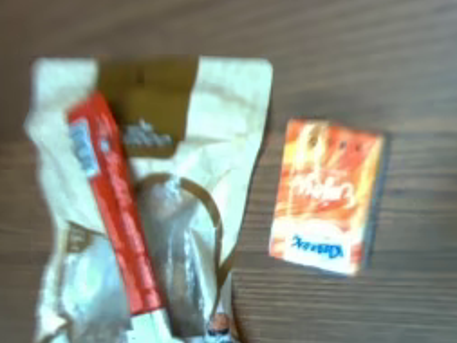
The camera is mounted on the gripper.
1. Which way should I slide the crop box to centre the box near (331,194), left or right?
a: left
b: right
b: right
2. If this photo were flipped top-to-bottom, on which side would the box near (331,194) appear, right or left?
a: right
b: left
a: right
